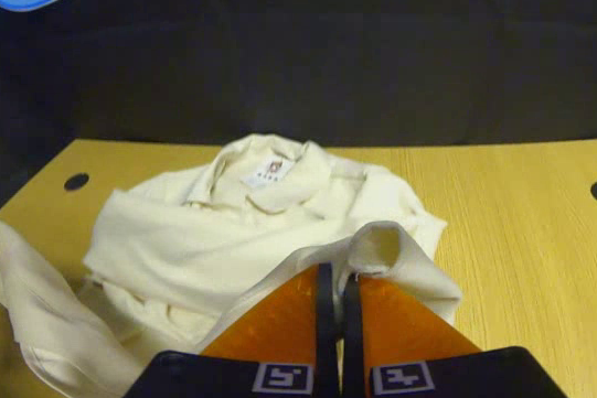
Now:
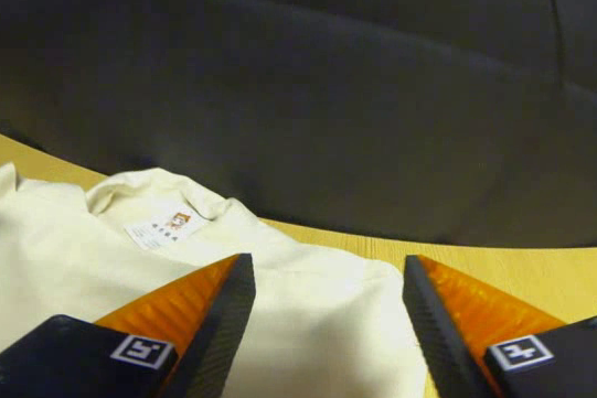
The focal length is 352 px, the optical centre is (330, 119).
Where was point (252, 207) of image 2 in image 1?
[323, 143]
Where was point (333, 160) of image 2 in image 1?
[370, 98]
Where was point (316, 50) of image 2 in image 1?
[340, 36]
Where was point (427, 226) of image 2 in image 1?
[446, 134]
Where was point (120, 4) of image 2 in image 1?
[209, 32]
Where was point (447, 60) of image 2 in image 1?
[419, 25]
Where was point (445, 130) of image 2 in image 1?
[432, 67]
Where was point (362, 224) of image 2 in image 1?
[401, 138]
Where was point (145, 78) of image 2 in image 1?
[238, 73]
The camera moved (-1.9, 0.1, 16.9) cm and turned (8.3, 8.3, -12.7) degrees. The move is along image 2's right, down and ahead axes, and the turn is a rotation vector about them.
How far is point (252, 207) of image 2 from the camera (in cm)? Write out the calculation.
Same point in image 1: (323, 143)
Lens distortion: too large to triangulate
Depth by eye ≈ 33.2 cm
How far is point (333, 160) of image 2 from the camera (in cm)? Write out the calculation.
Same point in image 1: (370, 98)
Lens distortion: small
Corrected for the turn = (370, 98) rotated by (-8.3, -8.3, 12.7) degrees = (317, 152)
Parallax in x = 317 − 333 = -16 px
Pixels from centre = 317 − 330 = -13 px
Depth = (focal length × move right − pixels from centre × move ahead) ÷ parallax = (352 × (-1.9) − (-13) × 16.9) ÷ (-16) = (-668.8 − (-219.7)) ÷ (-16) = -449.1 ÷ (-16) = 28.1 cm
